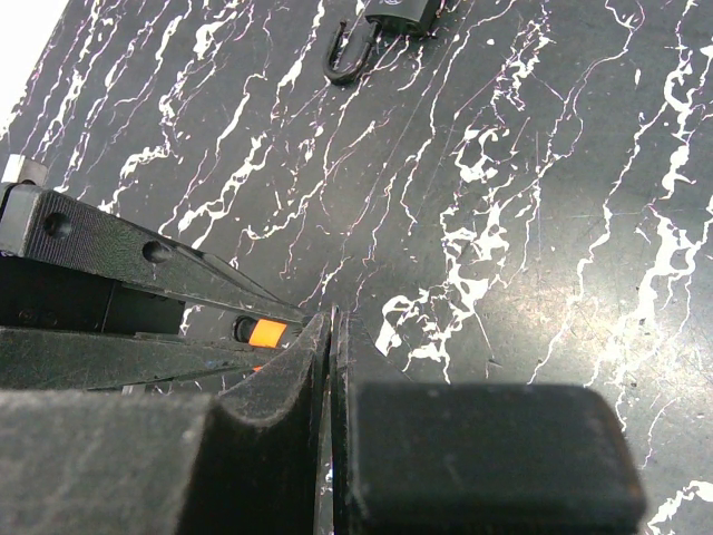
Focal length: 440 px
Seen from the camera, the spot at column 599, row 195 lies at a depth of 27 cm.
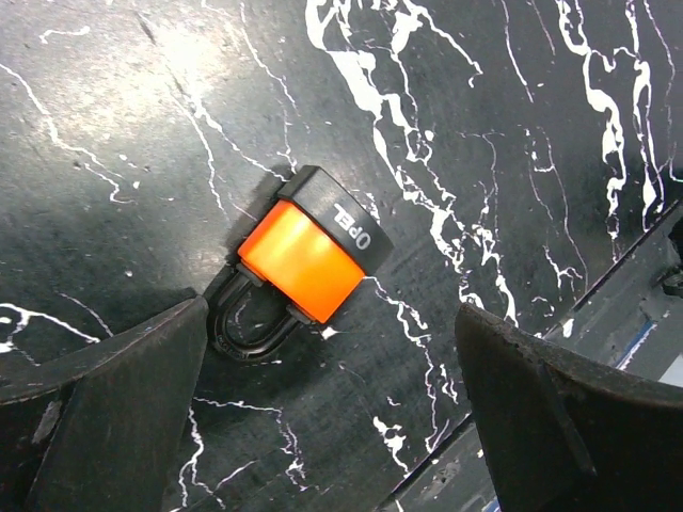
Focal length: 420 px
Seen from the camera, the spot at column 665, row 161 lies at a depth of 29 cm.
